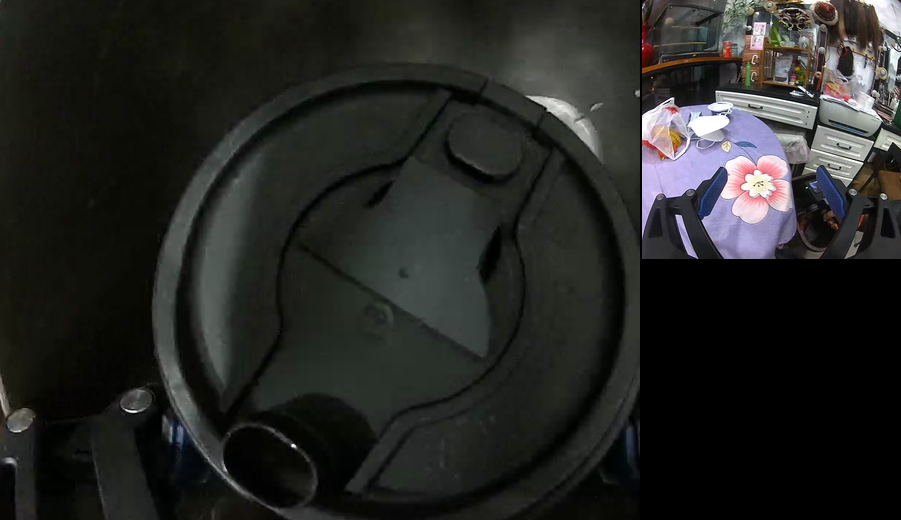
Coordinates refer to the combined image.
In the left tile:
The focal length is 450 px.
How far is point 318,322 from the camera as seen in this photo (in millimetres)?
70

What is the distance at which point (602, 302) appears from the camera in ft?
0.21

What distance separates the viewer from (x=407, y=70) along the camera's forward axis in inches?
3.11

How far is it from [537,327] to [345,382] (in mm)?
31

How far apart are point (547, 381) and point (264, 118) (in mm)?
68

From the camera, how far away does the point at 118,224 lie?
4.38 inches

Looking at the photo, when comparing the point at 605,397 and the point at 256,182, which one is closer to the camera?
the point at 605,397

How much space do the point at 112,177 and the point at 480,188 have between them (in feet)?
0.29

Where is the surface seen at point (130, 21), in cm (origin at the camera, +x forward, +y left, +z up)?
(9.1, 4.9, 5.4)

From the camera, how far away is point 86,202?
100 mm

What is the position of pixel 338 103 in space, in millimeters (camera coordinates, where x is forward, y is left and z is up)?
(82, -3, 30)

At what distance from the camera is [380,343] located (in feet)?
0.22

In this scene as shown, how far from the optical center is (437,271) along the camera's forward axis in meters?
0.07

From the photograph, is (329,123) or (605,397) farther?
(329,123)

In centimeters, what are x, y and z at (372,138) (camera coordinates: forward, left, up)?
(7.9, -0.9, 2.2)

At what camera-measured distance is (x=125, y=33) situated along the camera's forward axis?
0.09m

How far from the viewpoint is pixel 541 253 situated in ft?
0.22

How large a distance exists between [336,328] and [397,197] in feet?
0.08

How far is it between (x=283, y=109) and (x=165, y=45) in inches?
1.90

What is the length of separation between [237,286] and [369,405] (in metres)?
0.03
